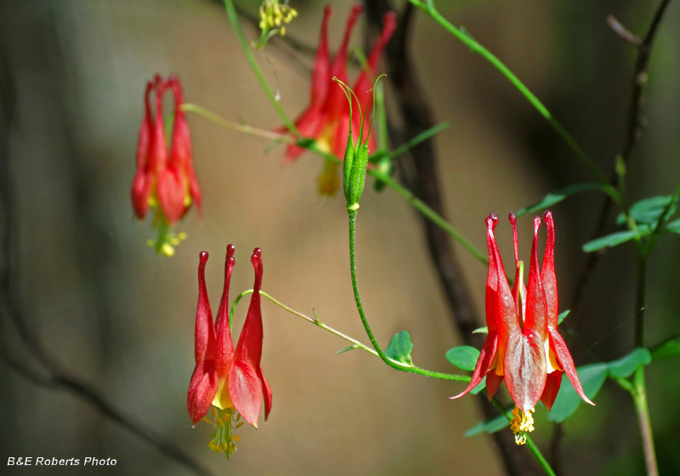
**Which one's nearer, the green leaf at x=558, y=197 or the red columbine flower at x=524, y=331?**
From the camera's viewpoint, the closer of the green leaf at x=558, y=197 and the red columbine flower at x=524, y=331 is the red columbine flower.

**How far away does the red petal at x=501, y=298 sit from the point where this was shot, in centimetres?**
From where the picture was taken, the red petal at x=501, y=298 is about 12 cm away.

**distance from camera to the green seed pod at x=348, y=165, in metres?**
Along the camera's viewing axis, the green seed pod at x=348, y=165 is 0.11 m out.

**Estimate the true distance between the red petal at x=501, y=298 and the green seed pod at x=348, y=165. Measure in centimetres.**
The segment joining the red petal at x=501, y=298 and the green seed pod at x=348, y=165 has a length of 3 cm.

